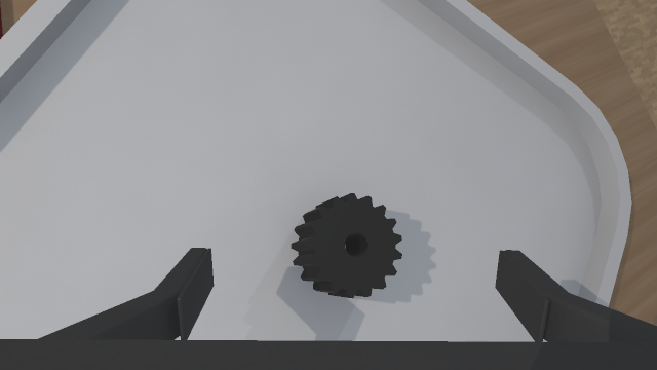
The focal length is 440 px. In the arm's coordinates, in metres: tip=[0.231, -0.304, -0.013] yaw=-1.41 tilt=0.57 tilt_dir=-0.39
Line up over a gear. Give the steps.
Gear: at (361, 244)
Where the gripper would land: (330, 268)
Gap right in the picture ≈ 0.015 m
Gap up in the picture ≈ 0.009 m
Picture right, in the arm's axes = (cos(yaw), sin(yaw)) = (cos(-1.41), sin(-1.41)) = (0.160, -0.987)
Picture up, in the arm's axes = (-sin(yaw), cos(yaw)) = (0.987, 0.160)
Move = gap right × picture right + gap up × picture up = 0.015 × (0.160, -0.987) + 0.009 × (0.987, 0.160) = (0.011, -0.013) m
Target = tip + move = (0.231, -0.304) + (0.011, -0.013) = (0.242, -0.317) m
Distance to move = √(0.011² + (-0.013)²) = 0.017 m
Lined up before the move (within 0.02 m)? 0.017 < 0.02, so yes
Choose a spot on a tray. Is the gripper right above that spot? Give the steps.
Tray: at (284, 136)
Where the gripper would land: (330, 268)
Gap right in the picture ≈ -0.013 m
Gap up in the picture ≈ 0.054 m
Picture right, in the arm's axes = (cos(yaw), sin(yaw)) = (cos(-1.41), sin(-1.41)) = (0.160, -0.987)
Picture up, in the arm's axes = (-sin(yaw), cos(yaw)) = (0.987, 0.160)
Move = gap right × picture right + gap up × picture up = -0.013 × (0.160, -0.987) + 0.054 × (0.987, 0.160) = (0.051, 0.021) m
Target = tip + move = (0.231, -0.304) + (0.051, 0.021) = (0.282, -0.283) m
Distance to move = √(0.051² + 0.021²) = 0.055 m
Lined up (within 0.02 m)? 0.055 ≥ 0.02, so no
